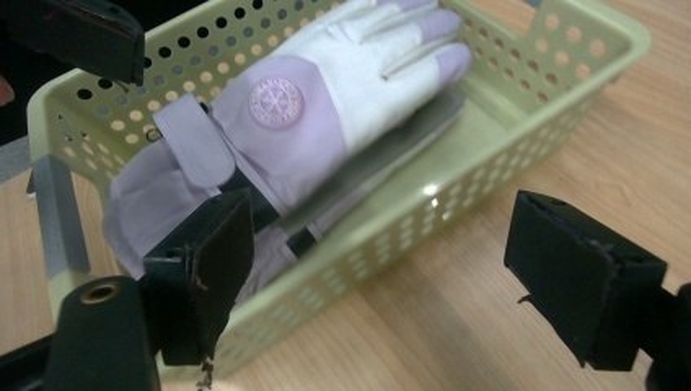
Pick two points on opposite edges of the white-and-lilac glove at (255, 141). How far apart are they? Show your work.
Real size ≈ 25.2 cm
Endpoints: (104, 230), (459, 24)
Size in pixels = √((459 − 104)² + (230 − 24)²) = 410 px
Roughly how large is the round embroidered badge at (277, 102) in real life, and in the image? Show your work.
Real size ≈ 2.8 cm
Endpoints: (250, 102), (302, 102)
Size in pixels = 302 − 250 = 52 px
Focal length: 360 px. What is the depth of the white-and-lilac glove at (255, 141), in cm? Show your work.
Depth = focal length × real size / size in pixels = 360 × 25.2 / 410 = 22.1 cm
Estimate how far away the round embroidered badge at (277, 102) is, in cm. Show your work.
Depth = focal length × real size / size in pixels = 360 × 2.8 / 52 = 19.4 cm
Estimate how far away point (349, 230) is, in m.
0.229
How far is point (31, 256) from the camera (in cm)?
25.8
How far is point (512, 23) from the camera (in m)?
0.299
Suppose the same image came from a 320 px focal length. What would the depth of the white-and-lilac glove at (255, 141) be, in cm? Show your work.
Depth = focal length × real size / size in pixels = 320 × 25.2 / 410 = 19.7 cm
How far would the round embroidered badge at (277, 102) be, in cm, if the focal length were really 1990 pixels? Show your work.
Depth = focal length × real size / size in pixels = 1990 × 2.8 / 52 = 107.2 cm
